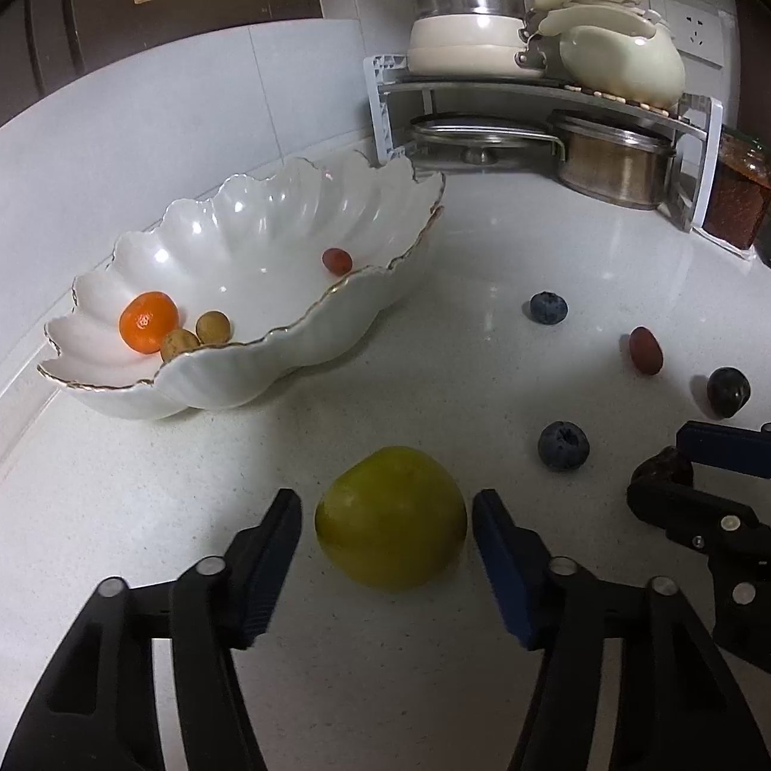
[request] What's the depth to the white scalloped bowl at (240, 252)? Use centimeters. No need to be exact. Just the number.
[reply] 29
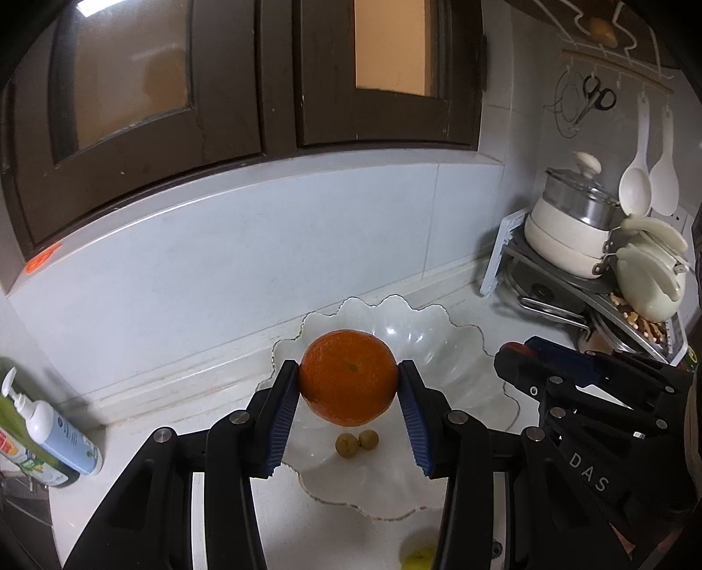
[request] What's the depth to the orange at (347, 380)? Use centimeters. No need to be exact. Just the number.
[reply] 10
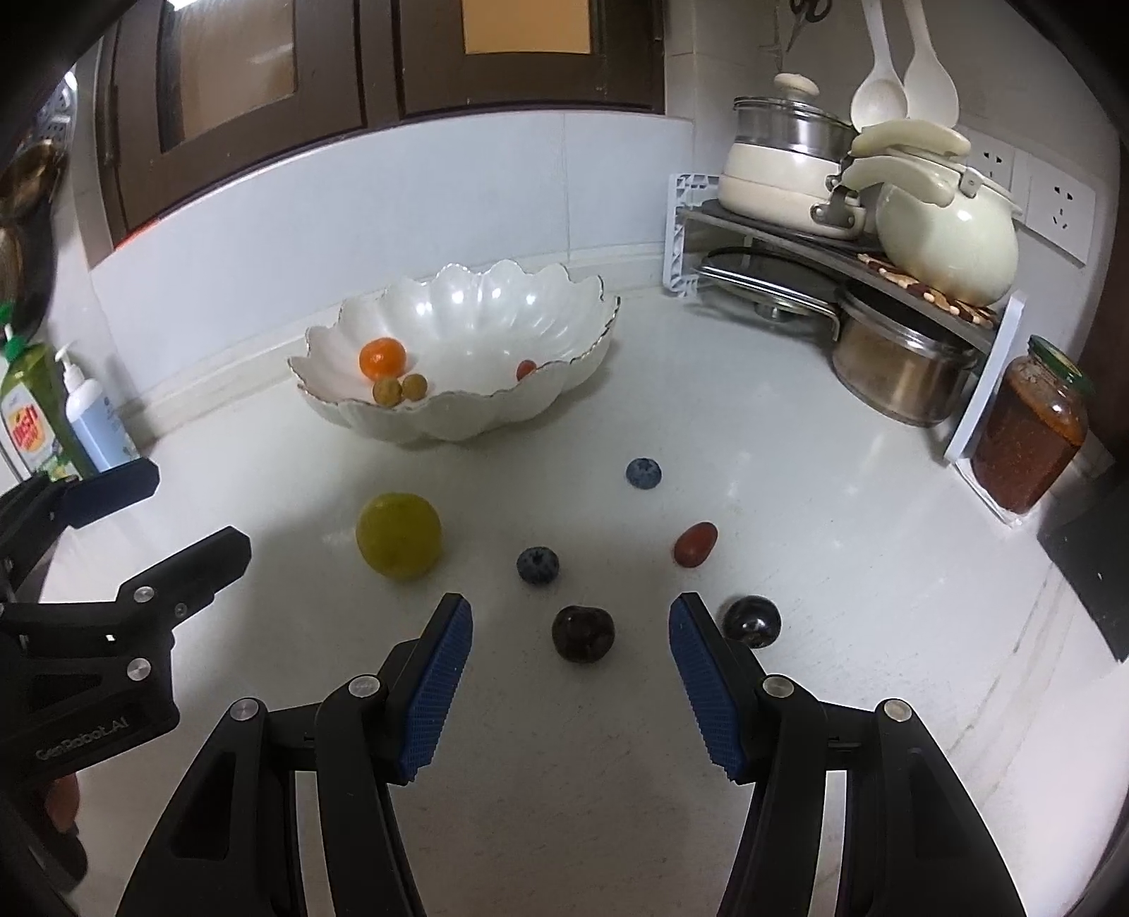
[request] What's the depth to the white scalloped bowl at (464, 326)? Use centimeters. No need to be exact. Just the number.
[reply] 44
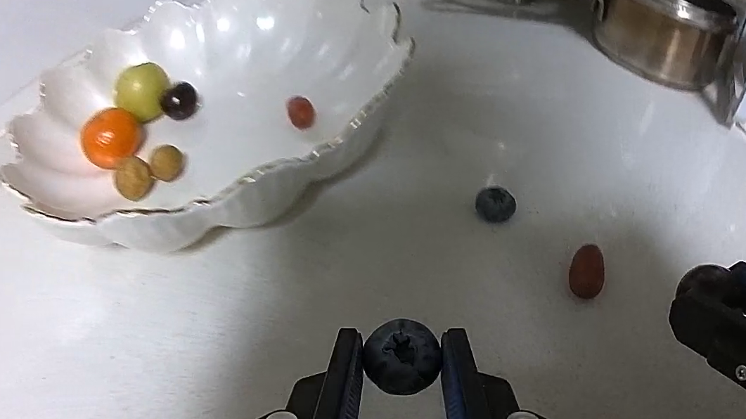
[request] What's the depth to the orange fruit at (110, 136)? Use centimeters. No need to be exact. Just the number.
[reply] 24
